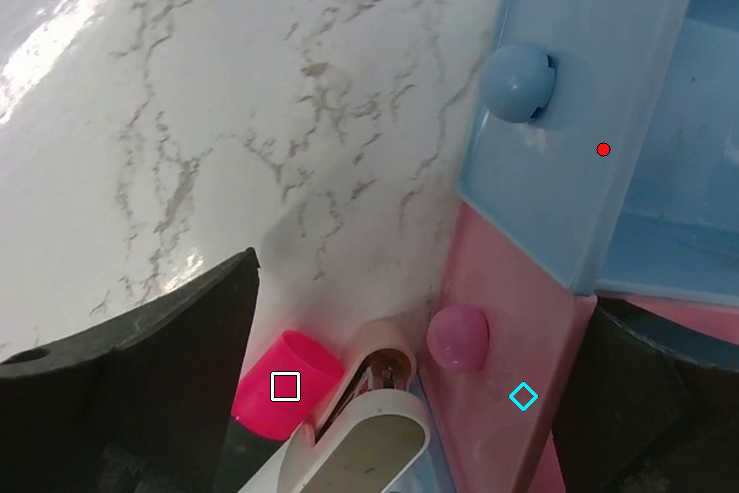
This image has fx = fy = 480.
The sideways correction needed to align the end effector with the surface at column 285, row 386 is 3.3 centimeters to the left.
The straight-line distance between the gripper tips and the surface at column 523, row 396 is 5.5 centimeters.
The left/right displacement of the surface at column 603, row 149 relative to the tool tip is 4.2 centimeters to the right.
